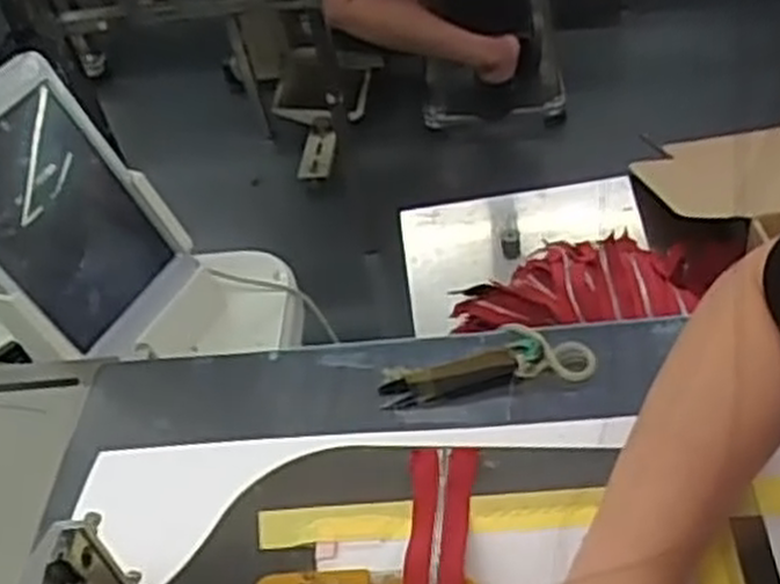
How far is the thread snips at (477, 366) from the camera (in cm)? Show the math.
Endpoints: (378, 387), (595, 354)
Actual size ≈ 13.8 cm
Apparent size = √((595 − 378)² + (387 − 354)²) = 219 px
Focal length ≈ 900 px
Distance from the camera = focal length × actual size ÷ apparent size = 900 × 13.8 ÷ 219 = 56.7 cm
